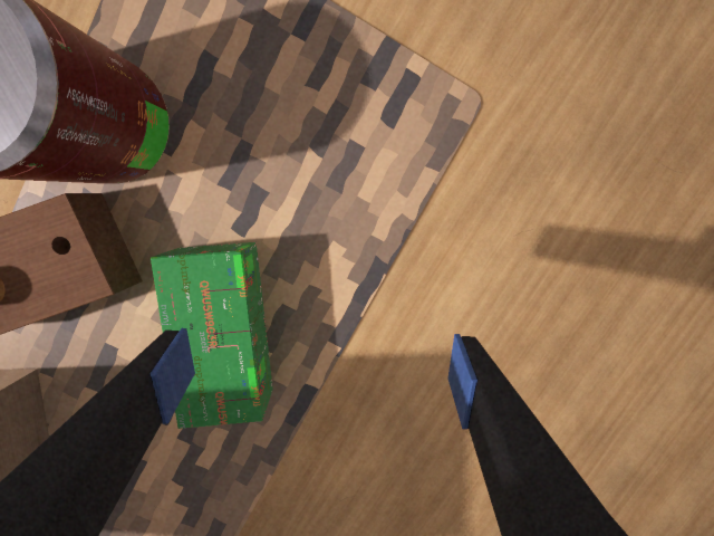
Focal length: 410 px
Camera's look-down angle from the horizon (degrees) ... 79
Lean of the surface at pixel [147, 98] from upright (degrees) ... 0
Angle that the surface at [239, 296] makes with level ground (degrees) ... 1
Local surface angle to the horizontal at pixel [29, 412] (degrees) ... 90
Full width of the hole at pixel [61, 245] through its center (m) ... 0.010
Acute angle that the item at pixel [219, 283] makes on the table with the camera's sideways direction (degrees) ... 86
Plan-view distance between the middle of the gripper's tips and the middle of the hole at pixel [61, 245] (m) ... 0.148
